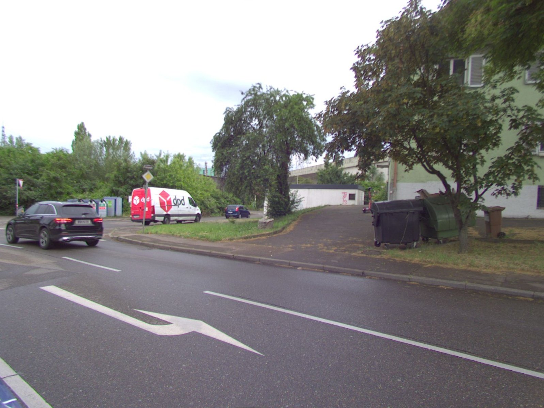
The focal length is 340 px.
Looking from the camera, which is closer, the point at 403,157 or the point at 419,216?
the point at 419,216

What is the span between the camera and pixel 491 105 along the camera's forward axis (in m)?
6.80

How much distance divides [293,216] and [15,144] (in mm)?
45944

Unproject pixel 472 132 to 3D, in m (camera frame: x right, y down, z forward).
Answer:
(4.89, -1.72, 8.65)

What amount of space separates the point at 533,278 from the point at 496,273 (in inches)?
24.2

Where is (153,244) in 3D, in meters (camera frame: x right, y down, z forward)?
(-4.54, 1.49, 12.69)

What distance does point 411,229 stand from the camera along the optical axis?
33.2ft

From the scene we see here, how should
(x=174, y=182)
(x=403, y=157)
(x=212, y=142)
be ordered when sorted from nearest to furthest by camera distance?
(x=403, y=157)
(x=212, y=142)
(x=174, y=182)

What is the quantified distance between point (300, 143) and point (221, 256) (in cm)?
987

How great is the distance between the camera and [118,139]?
138 ft

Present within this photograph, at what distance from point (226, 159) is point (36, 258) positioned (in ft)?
33.5

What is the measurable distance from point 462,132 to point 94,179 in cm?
4246

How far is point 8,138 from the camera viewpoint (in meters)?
43.6

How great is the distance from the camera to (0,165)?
36392 millimetres

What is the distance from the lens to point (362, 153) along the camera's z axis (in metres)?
10.3

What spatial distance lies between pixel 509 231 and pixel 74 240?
1394cm

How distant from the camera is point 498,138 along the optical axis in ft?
34.3

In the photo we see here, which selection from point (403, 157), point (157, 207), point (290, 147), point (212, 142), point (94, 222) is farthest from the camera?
point (157, 207)

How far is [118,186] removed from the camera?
36698mm

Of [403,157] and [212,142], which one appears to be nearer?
[403,157]

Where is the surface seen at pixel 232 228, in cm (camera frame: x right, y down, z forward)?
(-182, 110, 1554)

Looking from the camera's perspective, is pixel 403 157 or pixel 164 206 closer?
pixel 403 157

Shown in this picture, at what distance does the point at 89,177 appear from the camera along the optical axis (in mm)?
37716
